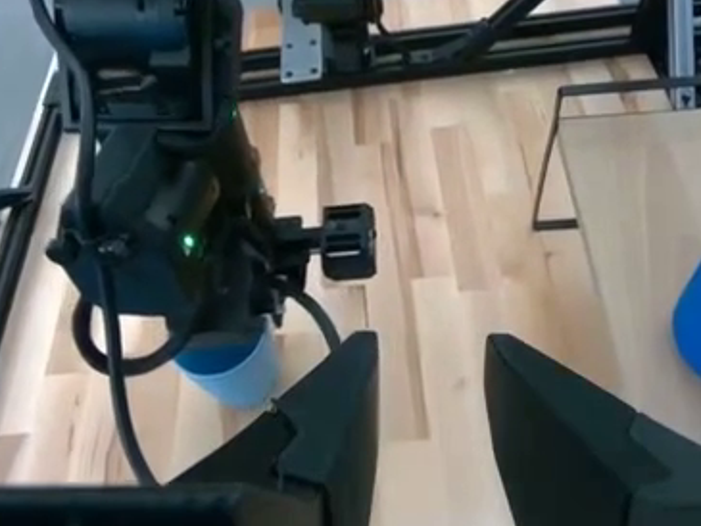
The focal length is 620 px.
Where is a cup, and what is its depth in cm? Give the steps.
Location: (252, 365)
Endpoints: (199, 385), (277, 357)
Span in pixels = √((277 − 199)² + (385 − 357)²) = 83 px
True span ≈ 6.9 cm
Distance = focal length × true span / span in pixels = 620 × 6.9 / 83 = 51.5 cm
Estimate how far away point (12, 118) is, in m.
2.25
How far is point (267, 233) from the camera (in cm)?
39.0
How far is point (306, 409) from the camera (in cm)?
7.5
